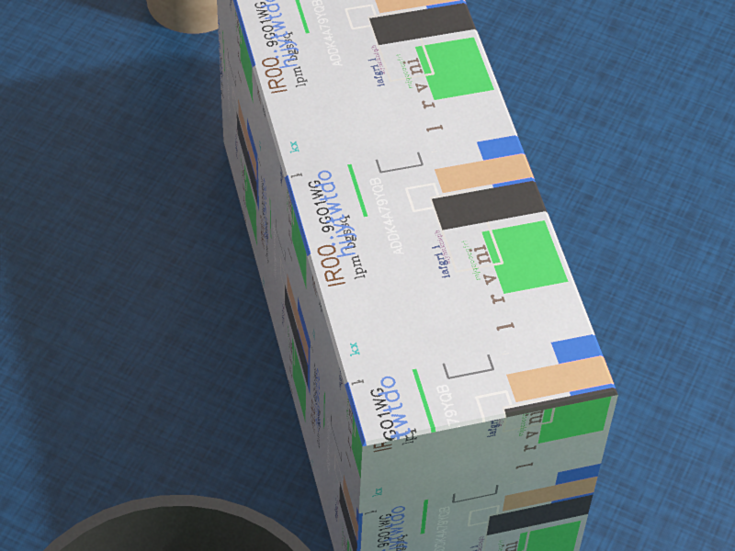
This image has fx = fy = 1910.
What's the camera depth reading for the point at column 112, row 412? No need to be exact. 57 cm
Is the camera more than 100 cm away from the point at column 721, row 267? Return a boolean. False
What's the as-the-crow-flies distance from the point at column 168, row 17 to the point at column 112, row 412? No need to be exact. 16 cm
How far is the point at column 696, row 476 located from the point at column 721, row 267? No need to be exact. 8 cm
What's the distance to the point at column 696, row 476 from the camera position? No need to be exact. 56 cm
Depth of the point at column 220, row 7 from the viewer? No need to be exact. 57 cm
